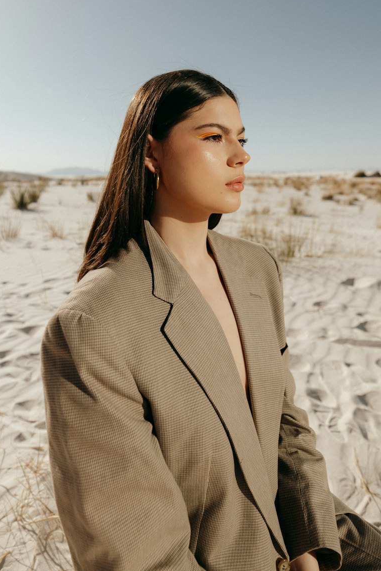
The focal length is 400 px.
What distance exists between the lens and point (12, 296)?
4.73 m

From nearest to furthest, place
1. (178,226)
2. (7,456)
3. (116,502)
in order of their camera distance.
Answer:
(116,502), (178,226), (7,456)

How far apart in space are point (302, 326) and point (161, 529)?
333cm

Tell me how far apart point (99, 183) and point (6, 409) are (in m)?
25.4

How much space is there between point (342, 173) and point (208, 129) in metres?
61.4

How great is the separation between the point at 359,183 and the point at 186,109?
22911mm

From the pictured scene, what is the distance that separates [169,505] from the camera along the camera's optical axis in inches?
37.5

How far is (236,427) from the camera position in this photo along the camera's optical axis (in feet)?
3.56

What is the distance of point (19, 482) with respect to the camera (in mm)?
2151

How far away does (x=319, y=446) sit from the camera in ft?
8.02

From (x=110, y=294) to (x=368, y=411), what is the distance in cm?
235

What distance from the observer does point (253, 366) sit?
1.26 metres

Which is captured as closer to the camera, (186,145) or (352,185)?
(186,145)

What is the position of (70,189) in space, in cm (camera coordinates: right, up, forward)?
(-617, 500, 2030)

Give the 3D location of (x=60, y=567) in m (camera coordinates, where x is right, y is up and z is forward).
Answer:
(-0.55, -1.18, 1.77)

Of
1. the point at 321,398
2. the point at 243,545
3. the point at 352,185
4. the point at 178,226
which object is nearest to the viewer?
the point at 243,545

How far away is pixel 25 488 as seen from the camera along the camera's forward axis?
2103mm

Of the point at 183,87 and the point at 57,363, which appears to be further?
the point at 183,87

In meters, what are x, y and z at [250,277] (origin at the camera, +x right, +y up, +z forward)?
(0.22, 0.03, 1.45)

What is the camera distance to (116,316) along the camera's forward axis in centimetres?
98

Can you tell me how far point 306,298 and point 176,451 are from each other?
3966 mm

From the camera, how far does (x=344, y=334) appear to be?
150 inches

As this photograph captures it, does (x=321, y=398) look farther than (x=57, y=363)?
Yes
